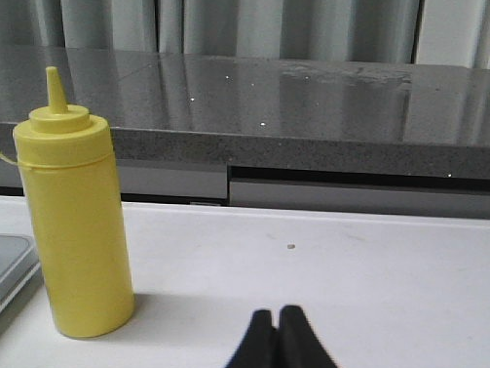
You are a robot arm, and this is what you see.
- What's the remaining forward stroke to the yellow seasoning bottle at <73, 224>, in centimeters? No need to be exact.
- 20 cm along the approach axis.
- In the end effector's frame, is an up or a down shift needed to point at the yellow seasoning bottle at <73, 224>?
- It's down.
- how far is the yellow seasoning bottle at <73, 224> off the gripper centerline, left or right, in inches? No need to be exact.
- I'd say 6 in left.
